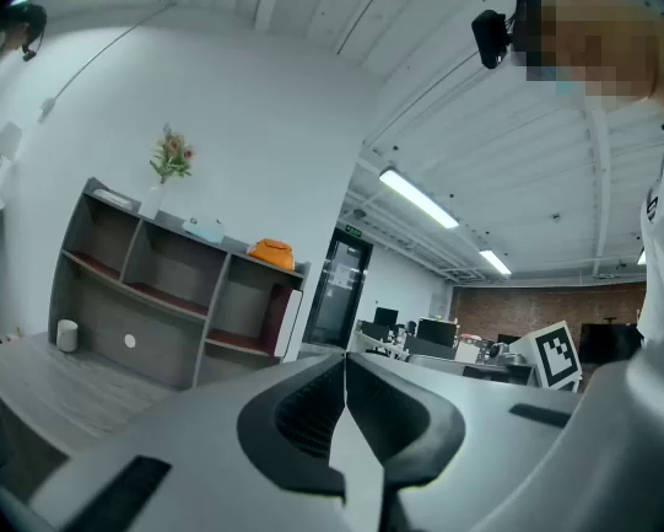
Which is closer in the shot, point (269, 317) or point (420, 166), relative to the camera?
point (269, 317)

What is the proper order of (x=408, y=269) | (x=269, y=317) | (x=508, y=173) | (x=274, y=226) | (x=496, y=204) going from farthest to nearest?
(x=408, y=269) → (x=496, y=204) → (x=508, y=173) → (x=274, y=226) → (x=269, y=317)

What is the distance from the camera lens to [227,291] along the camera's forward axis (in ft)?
2.11

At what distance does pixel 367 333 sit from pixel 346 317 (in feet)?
1.98

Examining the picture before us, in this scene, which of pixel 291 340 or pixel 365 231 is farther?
pixel 365 231

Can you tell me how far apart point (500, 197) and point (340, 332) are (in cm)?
367.1

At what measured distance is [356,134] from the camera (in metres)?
0.93

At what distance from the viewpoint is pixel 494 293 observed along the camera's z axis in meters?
4.00

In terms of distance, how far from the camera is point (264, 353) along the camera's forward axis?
55.7cm

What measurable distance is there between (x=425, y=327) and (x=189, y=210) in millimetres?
2889

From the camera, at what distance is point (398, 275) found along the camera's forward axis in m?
4.36

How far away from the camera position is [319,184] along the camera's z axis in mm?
817

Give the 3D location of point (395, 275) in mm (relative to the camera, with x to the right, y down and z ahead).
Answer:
(1548, 246, 4336)

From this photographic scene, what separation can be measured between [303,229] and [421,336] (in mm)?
2525

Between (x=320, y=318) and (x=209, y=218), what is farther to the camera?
(x=320, y=318)

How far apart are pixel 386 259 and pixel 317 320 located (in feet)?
6.85

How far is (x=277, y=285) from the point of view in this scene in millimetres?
667

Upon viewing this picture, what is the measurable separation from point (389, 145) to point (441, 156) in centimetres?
58.3

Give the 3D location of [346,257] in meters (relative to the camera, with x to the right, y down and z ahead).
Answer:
(0.316, -0.184, 3.970)

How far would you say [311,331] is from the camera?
3.56 m

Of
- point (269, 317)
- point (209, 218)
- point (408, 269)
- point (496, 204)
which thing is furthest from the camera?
point (408, 269)

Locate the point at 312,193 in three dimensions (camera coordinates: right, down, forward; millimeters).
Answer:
(-91, -326, 801)

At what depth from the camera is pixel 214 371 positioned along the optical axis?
1.898 feet
